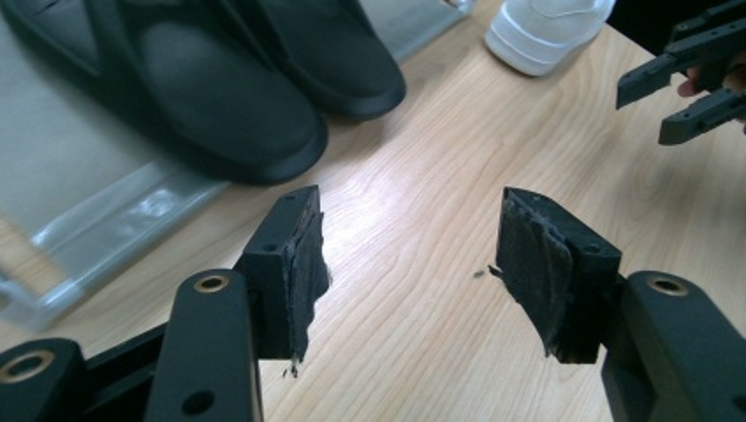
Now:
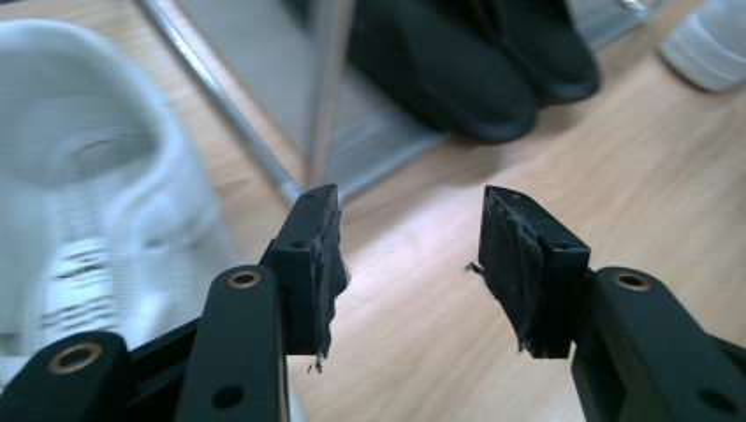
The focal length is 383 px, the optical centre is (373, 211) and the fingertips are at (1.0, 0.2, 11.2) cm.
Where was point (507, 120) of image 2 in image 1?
[293, 153]
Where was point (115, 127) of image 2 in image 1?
out of view
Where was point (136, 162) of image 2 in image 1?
out of view
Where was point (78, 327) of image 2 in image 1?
out of view
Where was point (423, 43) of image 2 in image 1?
[183, 81]
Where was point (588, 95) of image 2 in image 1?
[395, 105]
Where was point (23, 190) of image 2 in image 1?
out of view
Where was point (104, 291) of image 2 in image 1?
out of view
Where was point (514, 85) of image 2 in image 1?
[299, 111]
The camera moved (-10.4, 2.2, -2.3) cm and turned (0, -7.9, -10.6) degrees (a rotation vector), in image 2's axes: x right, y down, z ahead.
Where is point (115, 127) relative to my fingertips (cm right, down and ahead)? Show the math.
In image 1: out of view, so can't triangulate
Estimated depth ≈ 20.3 cm
Right of the camera = (x − centre x) × depth / focal length = (115 − 373) × 20.3 / 383 = -13.7 cm
Down from the camera = (y − centre y) × depth / focal length = (127 − 211) × 20.3 / 383 = -4.5 cm
Offset = (right, down, depth) − fingertips = (-13.7, -4.5, 20.3) − (1.0, 0.2, 11.2) = (-14.7, -4.7, 9.1) cm
Between the fingers? no
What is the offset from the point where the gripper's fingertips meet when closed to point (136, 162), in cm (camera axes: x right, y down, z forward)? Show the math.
In image 1: out of view, so can't triangulate
Estimated depth ≈ 20.8 cm
Right of the camera = (x − centre x) × depth / focal length = (136 − 373) × 20.8 / 383 = -12.9 cm
Down from the camera = (y − centre y) × depth / focal length = (162 − 211) × 20.8 / 383 = -2.7 cm
Offset = (right, down, depth) − fingertips = (-12.9, -2.7, 20.8) − (1.0, 0.2, 11.2) = (-13.9, -2.9, 9.6) cm
Between the fingers? no
